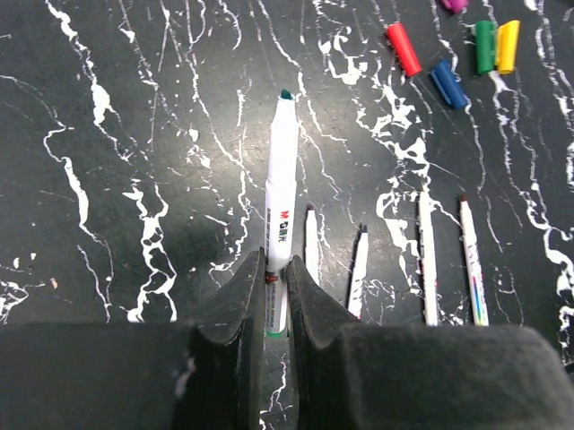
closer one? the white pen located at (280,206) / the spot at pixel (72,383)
the spot at pixel (72,383)

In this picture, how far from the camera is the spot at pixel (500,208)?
roughly 0.311 m

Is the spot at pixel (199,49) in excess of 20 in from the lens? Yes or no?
no

